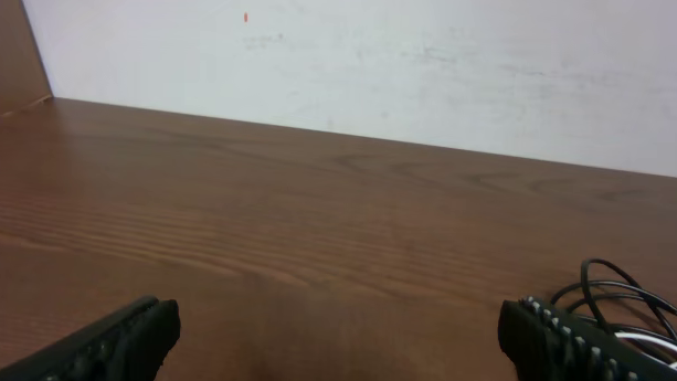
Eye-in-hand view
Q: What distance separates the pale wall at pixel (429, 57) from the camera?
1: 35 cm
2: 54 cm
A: 2: 54 cm
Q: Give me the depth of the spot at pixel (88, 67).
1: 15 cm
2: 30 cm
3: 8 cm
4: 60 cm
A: 4: 60 cm
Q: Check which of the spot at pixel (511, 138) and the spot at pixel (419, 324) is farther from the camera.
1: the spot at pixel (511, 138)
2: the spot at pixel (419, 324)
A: 1: the spot at pixel (511, 138)
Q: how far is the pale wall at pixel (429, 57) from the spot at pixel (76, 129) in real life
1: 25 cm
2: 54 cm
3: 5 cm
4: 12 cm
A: 2: 54 cm
